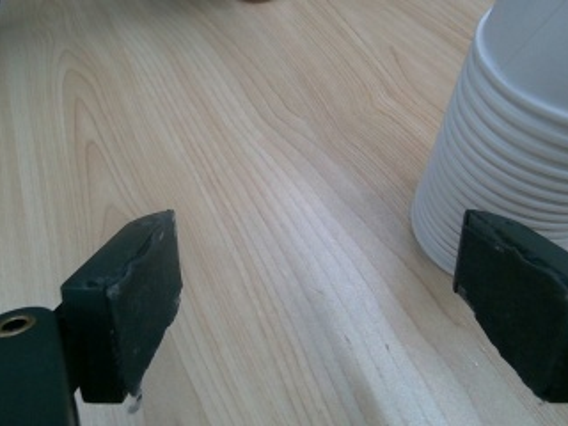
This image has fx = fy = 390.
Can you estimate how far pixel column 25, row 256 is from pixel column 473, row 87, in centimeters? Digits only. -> 22.8
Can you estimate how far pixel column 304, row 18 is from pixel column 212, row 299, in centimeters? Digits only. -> 24.7
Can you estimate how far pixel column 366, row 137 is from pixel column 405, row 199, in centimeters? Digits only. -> 5.1
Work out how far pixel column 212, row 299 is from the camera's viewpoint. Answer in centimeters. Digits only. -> 18.8
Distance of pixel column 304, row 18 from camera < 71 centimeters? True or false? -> true
